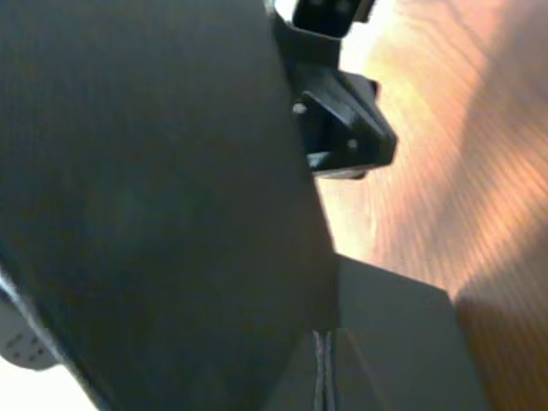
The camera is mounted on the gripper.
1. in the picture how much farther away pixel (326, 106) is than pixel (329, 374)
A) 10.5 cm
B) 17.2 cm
B)
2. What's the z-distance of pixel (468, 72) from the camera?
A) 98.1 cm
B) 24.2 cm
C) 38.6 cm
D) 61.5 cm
C)
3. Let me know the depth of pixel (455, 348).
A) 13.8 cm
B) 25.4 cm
B)
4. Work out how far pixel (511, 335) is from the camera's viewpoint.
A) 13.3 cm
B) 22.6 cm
B)
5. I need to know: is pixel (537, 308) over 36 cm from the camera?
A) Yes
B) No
B)
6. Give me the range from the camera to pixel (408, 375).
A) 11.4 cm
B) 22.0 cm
B)
